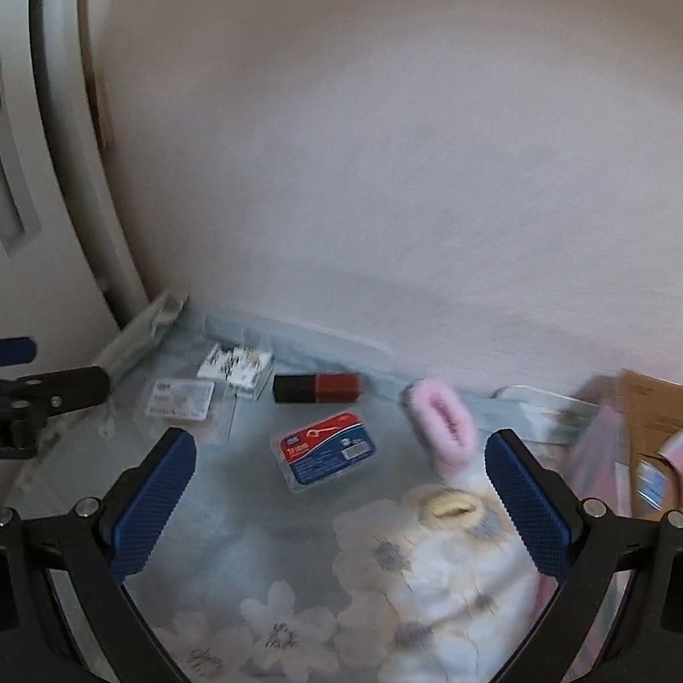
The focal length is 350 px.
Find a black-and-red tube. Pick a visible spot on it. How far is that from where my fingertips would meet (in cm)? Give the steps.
Where the fingertips would meet: at (339, 423), depth ≈ 12.9 cm
Black-and-red tube: at (316, 389), depth ≈ 29.4 cm
Forward = object depth - fingertip depth = 29.4 - 12.9 = 16.5 cm
Right of the fingertips ≈ -1.8 cm
Down from the fingertips ≈ 1.7 cm
Total distance = √(forward² + right² + down²) = √(16.5² + (-1.8)² + 1.7²) = 16.7 cm
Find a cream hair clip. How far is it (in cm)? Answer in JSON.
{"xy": [447, 508], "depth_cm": 22.6}
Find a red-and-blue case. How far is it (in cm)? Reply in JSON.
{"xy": [327, 449], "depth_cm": 25.7}
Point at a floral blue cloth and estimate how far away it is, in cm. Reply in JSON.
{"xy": [234, 559], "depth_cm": 19.9}
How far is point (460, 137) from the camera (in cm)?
16.8
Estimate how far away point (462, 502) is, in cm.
22.7
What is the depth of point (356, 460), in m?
0.258
